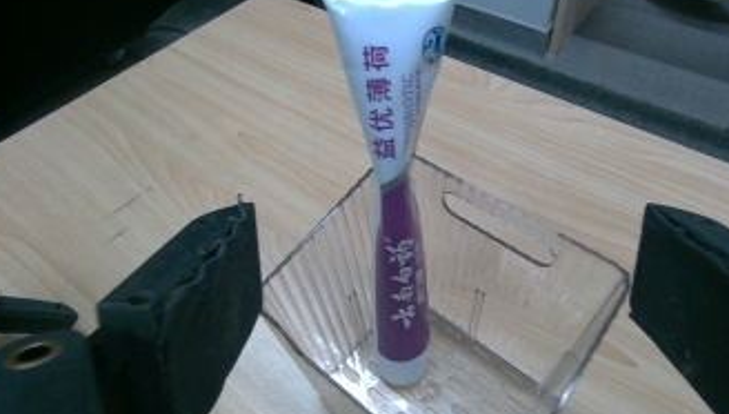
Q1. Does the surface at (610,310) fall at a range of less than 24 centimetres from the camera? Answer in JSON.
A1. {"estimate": true}

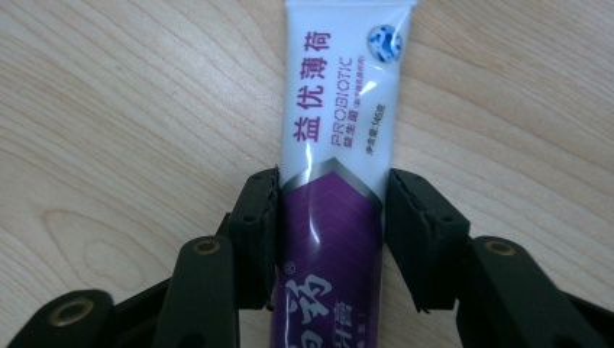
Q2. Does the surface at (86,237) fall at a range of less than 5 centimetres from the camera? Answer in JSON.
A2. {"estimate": false}

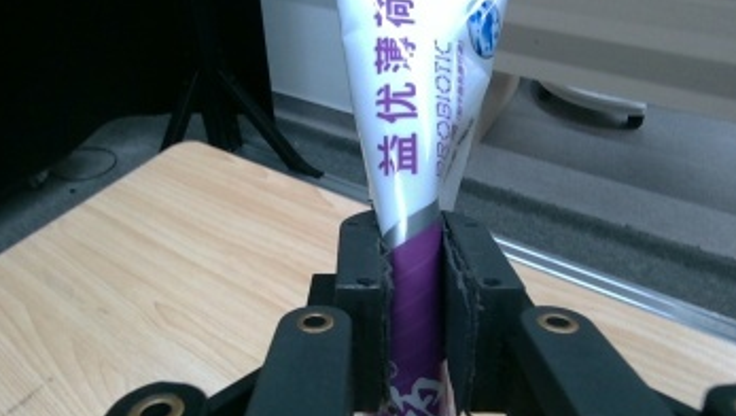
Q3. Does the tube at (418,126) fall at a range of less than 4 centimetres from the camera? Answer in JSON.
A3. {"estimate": false}

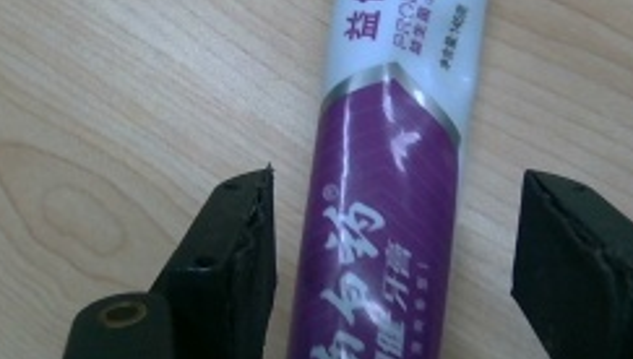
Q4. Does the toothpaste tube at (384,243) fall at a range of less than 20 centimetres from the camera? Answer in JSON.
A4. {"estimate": true}

